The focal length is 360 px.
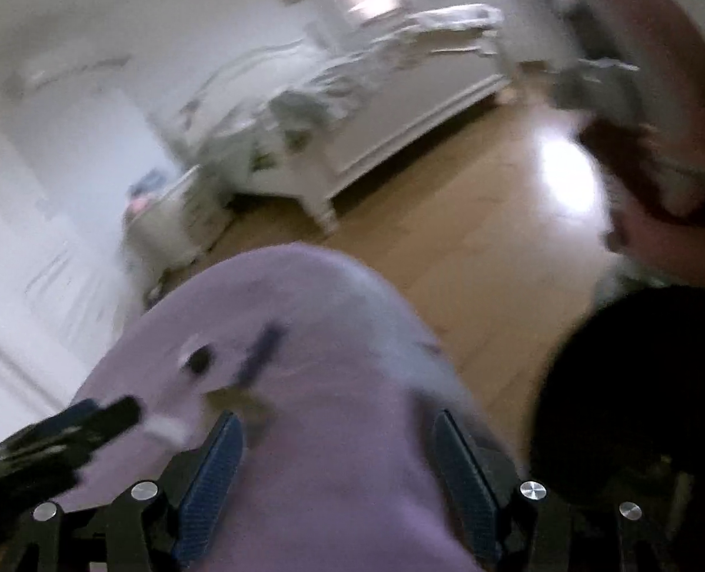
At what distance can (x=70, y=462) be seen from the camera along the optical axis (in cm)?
12.9

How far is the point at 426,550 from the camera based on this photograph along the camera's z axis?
0.13 metres

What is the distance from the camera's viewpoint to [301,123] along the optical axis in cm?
154.7

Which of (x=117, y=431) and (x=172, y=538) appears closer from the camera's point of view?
(x=172, y=538)

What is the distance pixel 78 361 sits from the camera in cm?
98.2

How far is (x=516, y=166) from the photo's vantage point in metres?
1.51

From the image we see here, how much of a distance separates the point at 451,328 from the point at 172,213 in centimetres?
229.6

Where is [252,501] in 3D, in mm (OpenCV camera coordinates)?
(-56, 121, 174)

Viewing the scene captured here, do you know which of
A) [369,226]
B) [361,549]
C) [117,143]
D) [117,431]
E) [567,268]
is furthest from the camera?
[117,143]

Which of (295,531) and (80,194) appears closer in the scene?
(295,531)

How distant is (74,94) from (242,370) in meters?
3.46

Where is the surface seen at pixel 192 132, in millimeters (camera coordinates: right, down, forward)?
(-1503, -1531, 3067)

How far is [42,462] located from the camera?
120mm

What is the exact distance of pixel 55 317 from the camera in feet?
3.32

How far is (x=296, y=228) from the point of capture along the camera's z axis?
2.08m

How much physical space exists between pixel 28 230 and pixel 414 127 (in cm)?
206.3

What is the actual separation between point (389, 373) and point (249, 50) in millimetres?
3974

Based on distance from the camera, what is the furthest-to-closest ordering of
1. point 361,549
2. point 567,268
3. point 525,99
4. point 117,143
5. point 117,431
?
point 117,143 → point 525,99 → point 567,268 → point 117,431 → point 361,549

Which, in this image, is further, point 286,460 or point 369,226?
point 369,226

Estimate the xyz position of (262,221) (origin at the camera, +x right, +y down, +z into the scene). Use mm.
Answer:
(-634, -469, 2512)

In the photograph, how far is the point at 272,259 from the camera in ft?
1.34

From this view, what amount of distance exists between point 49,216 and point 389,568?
237.0cm

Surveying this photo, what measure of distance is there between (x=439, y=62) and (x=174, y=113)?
2.48 meters
